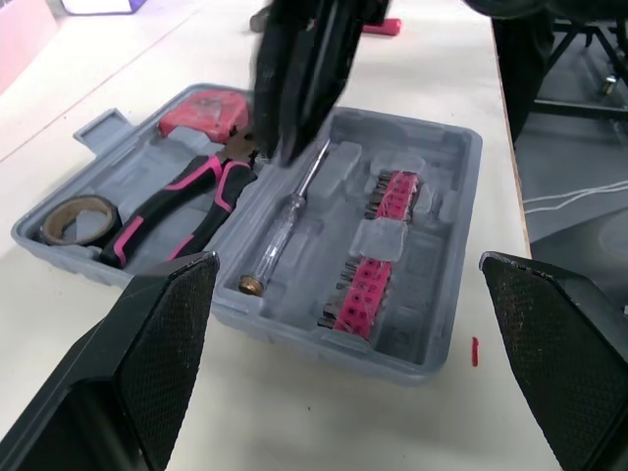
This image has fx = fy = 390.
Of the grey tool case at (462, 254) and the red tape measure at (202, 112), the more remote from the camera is the red tape measure.
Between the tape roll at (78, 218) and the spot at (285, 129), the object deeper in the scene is the tape roll at (78, 218).
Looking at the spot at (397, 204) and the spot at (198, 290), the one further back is the spot at (397, 204).
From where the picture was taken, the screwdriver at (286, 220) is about 0.23m away.
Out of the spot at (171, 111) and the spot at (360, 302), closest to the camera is the spot at (360, 302).
